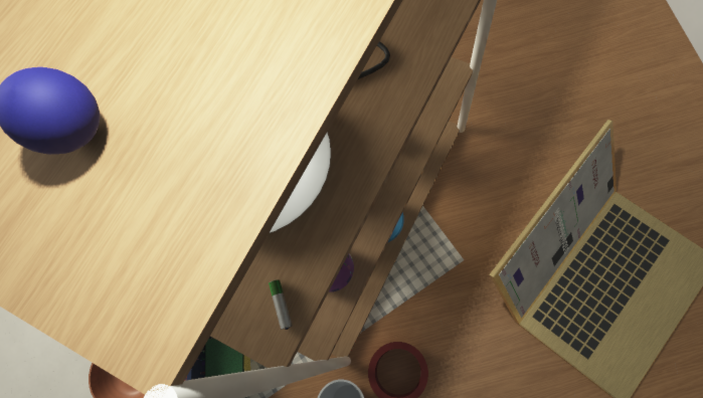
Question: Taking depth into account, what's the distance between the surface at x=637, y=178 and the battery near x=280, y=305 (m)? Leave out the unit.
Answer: 0.742

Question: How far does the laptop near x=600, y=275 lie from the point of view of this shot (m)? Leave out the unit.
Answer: 0.751

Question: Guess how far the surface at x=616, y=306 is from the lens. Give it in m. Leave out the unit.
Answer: 0.732

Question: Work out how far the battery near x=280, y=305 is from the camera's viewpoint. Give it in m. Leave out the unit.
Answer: 0.401

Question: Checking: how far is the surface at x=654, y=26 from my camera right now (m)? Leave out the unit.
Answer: 0.906

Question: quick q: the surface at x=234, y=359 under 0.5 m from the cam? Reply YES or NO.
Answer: NO

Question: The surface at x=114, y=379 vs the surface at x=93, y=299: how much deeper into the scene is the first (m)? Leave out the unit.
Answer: 0.588

